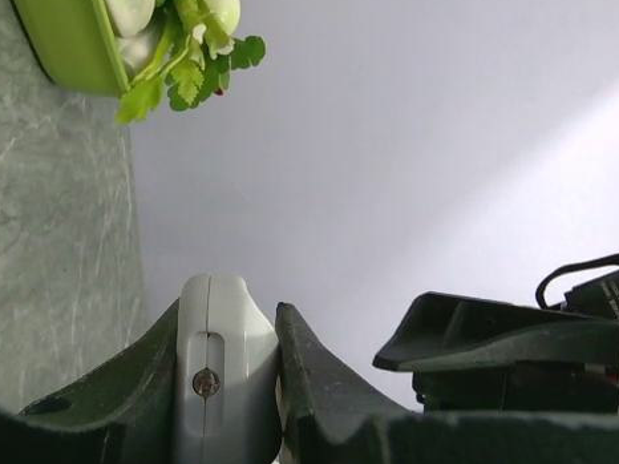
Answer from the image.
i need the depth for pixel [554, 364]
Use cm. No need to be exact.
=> 27 centimeters
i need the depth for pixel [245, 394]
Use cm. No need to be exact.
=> 10 centimeters
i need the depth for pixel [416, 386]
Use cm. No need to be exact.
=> 31 centimeters
